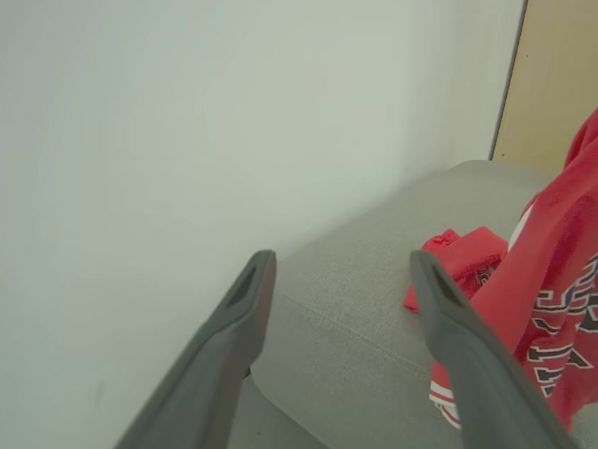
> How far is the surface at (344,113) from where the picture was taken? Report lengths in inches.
28.9 in
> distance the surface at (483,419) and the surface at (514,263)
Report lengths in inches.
5.8 in
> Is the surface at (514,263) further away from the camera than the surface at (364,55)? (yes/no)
no
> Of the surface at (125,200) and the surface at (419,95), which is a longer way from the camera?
the surface at (419,95)
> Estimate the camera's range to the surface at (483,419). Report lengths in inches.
2.4 in
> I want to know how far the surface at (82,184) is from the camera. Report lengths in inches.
17.2 in
